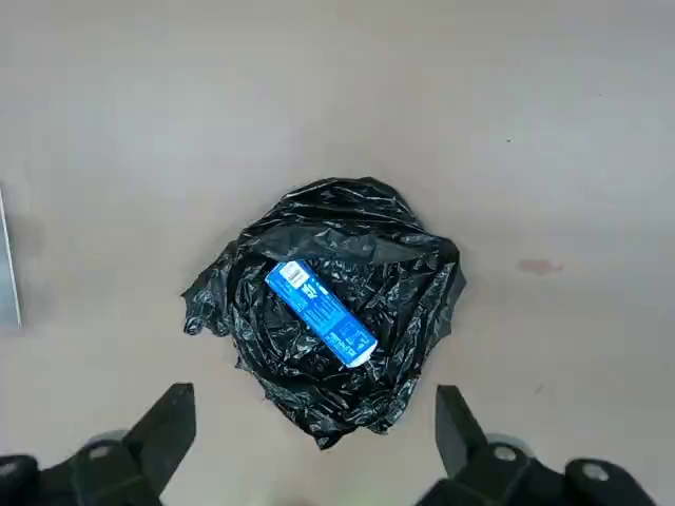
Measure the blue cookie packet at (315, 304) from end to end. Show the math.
Physical span ~ 18.9 cm
Opposite edges: (277, 264), (368, 360)
Span in pixels = sqrt((368 - 277)**2 + (360 - 264)**2) = 132 px
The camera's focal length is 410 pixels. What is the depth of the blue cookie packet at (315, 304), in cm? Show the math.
Distance = focal length * physical span / span in pixels = 410 * 18.9 / 132 = 58.7 cm
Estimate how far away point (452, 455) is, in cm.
11.9
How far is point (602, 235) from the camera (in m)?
0.615
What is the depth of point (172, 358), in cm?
65.7
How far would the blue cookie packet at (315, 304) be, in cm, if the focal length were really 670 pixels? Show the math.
Distance = focal length * physical span / span in pixels = 670 * 18.9 / 132 = 95.9 cm
